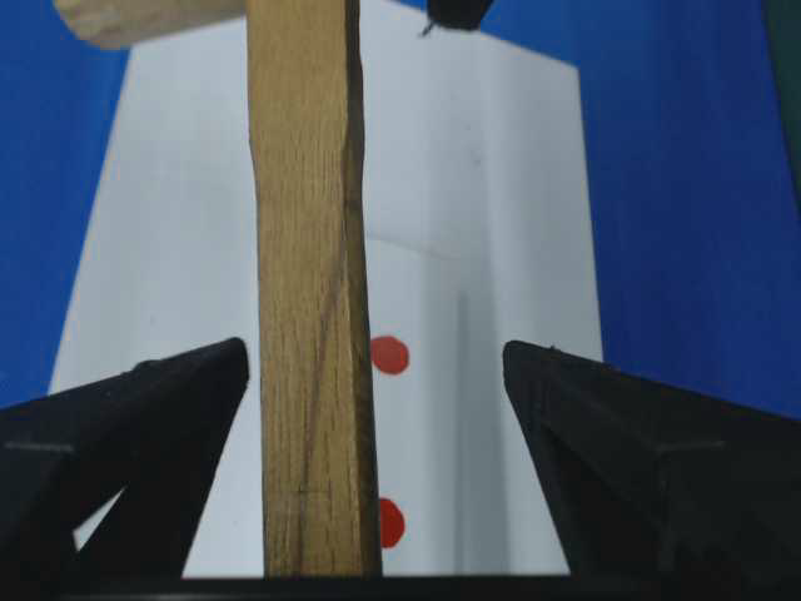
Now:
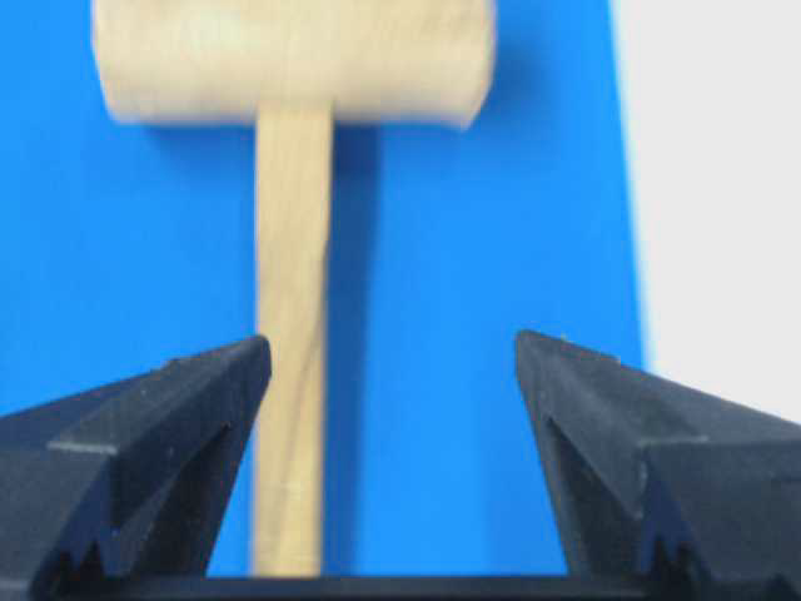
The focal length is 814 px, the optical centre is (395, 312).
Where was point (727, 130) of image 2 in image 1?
[179, 317]
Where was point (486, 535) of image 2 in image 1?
out of view
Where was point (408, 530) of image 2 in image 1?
out of view
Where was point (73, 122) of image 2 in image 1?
out of view
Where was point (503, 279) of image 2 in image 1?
out of view
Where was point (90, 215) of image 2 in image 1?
out of view
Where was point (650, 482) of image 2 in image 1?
on the gripper
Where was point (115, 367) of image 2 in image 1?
out of view
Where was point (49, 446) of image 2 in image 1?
on the gripper
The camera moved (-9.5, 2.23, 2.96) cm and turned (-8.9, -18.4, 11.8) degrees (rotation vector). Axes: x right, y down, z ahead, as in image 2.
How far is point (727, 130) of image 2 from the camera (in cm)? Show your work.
Same point in image 1: (179, 317)
Lens distortion: small
With the camera's turn undone = (179, 317) rotated by (8.9, 18.4, -11.8) degrees = (436, 208)
Disparity in x = 436 - 727 = -291 px
Pixels from centre = 436 - 395 = 41 px
Depth = (focal length · move right - pixels from centre · move ahead) / disparity = (814 · (-9.5) - 41 · 2.96) / (-291) = (-7733 - 121.36) / (-291) = -7854.36 / (-291) = 27.0 cm
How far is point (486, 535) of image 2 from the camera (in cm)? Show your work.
Same point in image 1: out of view, so can't triangulate
Depth by eye ≈ 24.3 cm
